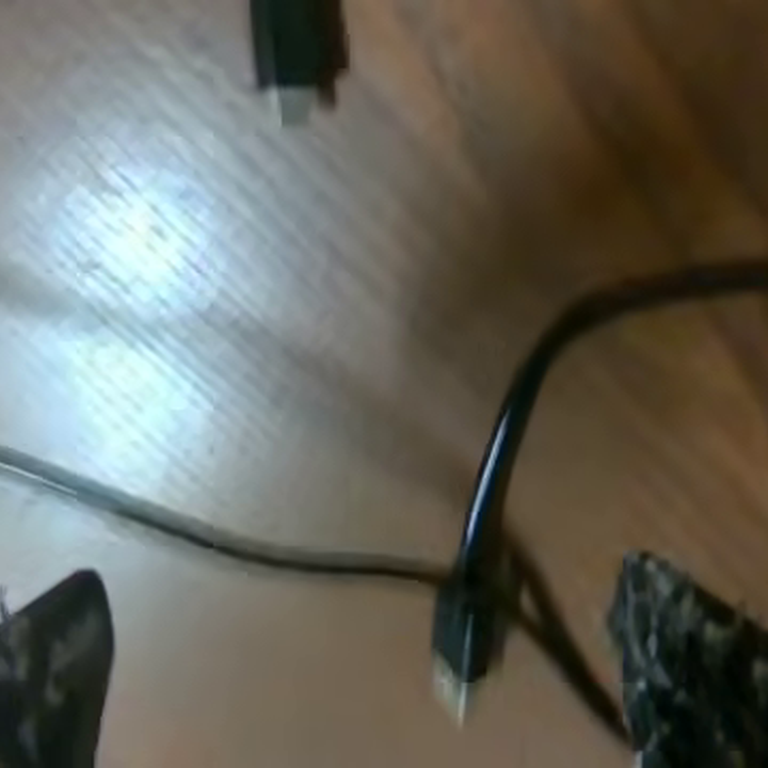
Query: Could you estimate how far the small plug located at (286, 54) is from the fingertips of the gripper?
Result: About 3.7 inches.
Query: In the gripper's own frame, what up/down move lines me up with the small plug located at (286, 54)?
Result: Up by 2.9 inches.
